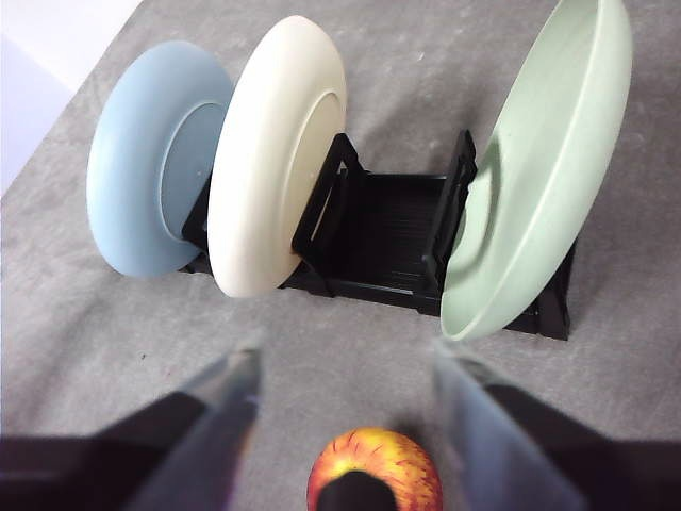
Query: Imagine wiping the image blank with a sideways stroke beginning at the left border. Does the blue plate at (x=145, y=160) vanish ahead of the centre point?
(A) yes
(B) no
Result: (A) yes
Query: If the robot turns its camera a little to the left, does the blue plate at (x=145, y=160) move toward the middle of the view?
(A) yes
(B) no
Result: (A) yes
